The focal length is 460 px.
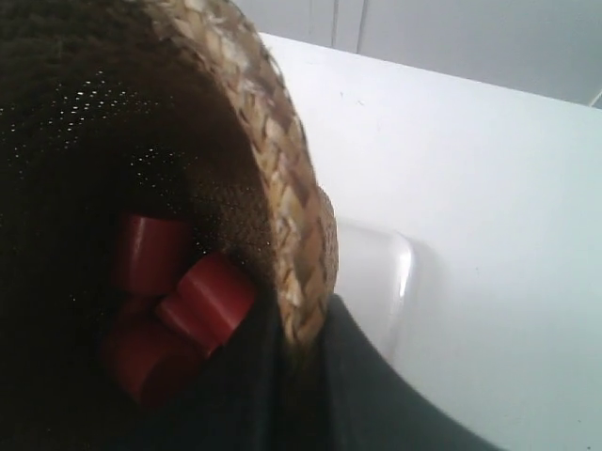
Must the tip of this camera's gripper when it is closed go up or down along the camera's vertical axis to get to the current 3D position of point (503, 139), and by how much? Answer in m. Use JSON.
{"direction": "up", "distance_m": 0.103}

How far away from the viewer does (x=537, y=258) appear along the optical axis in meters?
0.43

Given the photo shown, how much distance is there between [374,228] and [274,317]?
1.188 ft

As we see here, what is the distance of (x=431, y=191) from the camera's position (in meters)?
0.47

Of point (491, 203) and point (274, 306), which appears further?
point (491, 203)

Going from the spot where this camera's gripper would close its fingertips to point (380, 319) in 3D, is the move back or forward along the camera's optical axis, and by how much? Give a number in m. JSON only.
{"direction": "forward", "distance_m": 0.288}

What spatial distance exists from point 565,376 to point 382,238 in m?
0.19

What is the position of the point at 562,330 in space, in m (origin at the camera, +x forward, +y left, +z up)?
(0.403, -0.226, -0.108)

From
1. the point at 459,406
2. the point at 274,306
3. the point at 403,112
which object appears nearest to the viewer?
the point at 274,306

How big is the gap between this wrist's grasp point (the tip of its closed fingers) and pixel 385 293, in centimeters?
31.3

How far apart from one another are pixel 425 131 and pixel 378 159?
2.59 inches

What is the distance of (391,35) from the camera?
1.833 feet

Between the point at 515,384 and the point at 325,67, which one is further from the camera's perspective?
the point at 325,67

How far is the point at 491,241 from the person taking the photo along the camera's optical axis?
1.459ft

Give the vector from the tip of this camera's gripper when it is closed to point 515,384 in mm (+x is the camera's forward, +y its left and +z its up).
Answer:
(262, -177, -115)

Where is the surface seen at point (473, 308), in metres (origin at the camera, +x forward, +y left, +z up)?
(0.413, -0.154, -0.092)

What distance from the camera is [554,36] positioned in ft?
1.62

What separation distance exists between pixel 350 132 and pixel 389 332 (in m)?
0.22

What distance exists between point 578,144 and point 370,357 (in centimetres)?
51.1

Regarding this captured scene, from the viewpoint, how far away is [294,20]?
0.58 metres

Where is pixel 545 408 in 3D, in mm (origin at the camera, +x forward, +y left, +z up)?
(373, -196, -162)

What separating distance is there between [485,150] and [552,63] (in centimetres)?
12.9

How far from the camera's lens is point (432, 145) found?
19.75 inches

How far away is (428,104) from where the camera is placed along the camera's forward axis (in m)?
0.53

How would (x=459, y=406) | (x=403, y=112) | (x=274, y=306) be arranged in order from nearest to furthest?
(x=274, y=306) → (x=459, y=406) → (x=403, y=112)

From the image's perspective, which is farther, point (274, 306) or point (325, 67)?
point (325, 67)

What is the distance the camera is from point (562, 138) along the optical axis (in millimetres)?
503
